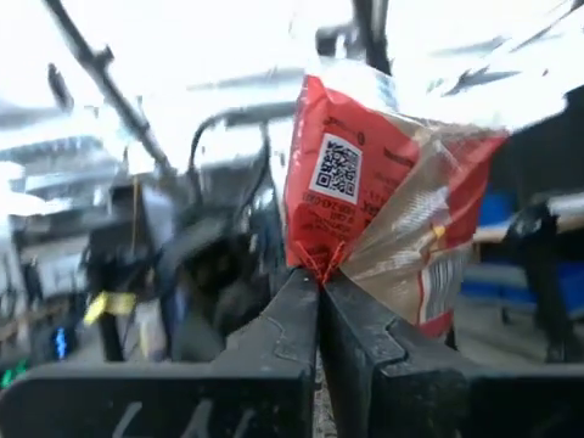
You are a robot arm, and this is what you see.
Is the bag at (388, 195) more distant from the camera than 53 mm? Yes
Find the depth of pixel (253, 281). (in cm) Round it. 30 cm
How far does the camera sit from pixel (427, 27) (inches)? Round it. 148 in
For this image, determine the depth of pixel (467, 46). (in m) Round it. 3.80 m
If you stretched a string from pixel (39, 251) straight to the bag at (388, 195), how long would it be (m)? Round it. 5.58 m
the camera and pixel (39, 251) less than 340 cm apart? No
